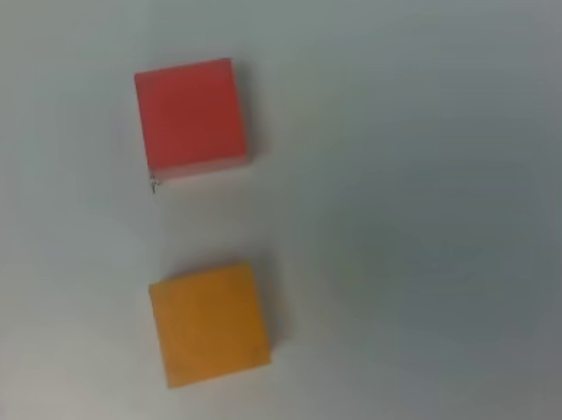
Pushing a blind up over this picture from the bottom, which disappears first: the orange cube at (209, 312) or the red block at (189, 104)?
the orange cube

Which way does the red block at (189, 104) travel if it's shoved outward, away from the photo's middle, left or right?
left

